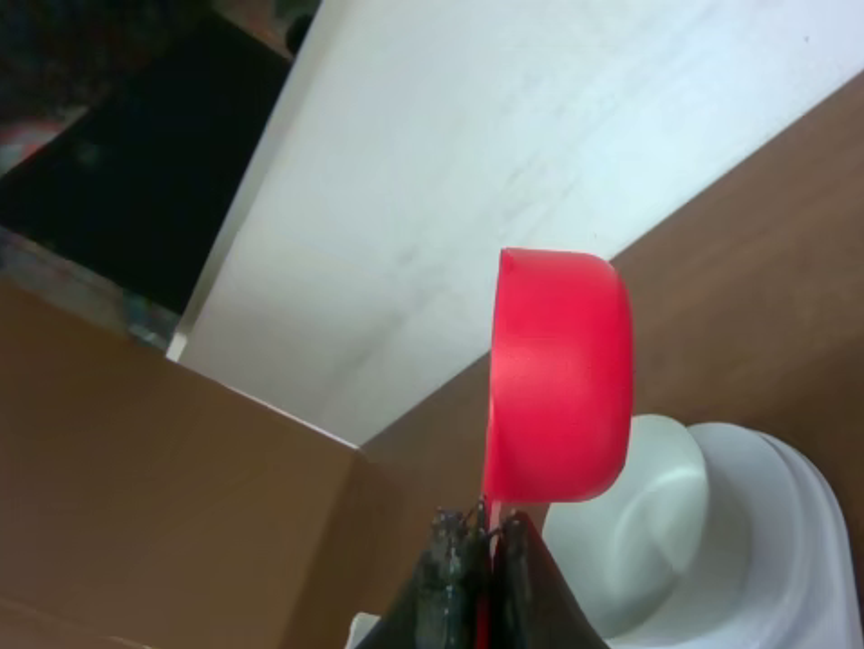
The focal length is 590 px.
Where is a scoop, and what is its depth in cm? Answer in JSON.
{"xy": [561, 337], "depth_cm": 9.5}
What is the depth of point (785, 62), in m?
0.478
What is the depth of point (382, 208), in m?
0.685
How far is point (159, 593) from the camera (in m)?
0.849
